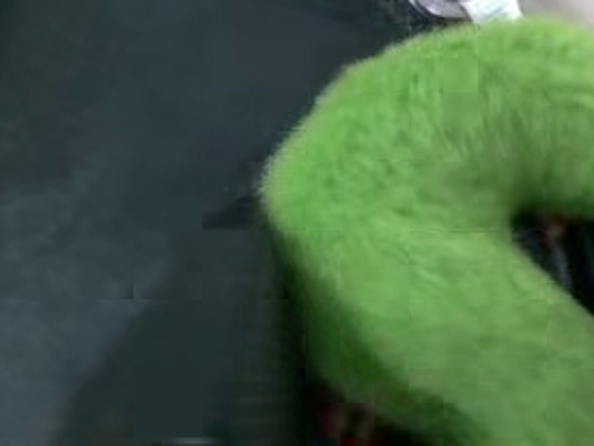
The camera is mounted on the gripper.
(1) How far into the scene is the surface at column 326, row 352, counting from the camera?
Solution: approximately 9.3 centimeters
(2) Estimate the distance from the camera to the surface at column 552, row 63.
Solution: approximately 9.7 centimeters
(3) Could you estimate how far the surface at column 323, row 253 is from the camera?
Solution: approximately 9.0 centimeters
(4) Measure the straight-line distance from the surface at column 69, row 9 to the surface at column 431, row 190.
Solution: approximately 6.8 centimeters
